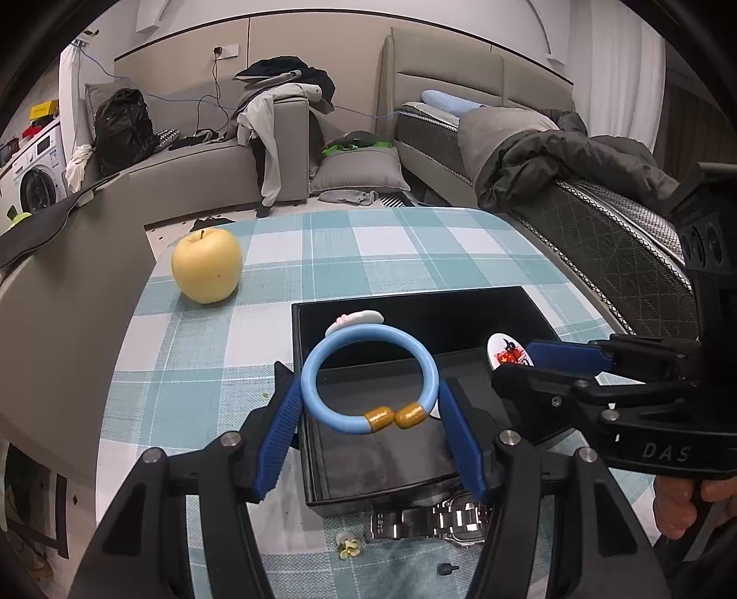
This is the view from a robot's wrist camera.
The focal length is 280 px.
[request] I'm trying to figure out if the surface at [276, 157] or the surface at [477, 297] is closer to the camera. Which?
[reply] The surface at [477, 297] is closer to the camera.
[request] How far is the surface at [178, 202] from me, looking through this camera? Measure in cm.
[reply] Depth: 102.4 cm.
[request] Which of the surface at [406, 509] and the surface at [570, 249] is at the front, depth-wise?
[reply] The surface at [406, 509], by the look of it.
